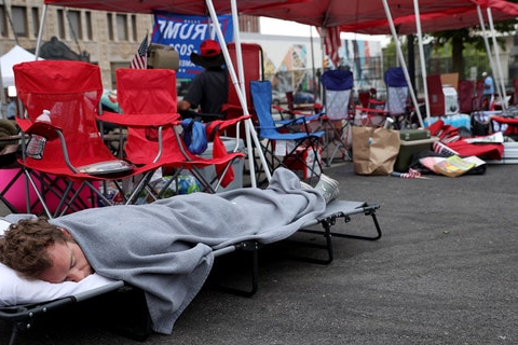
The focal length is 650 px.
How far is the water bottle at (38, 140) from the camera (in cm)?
455.5
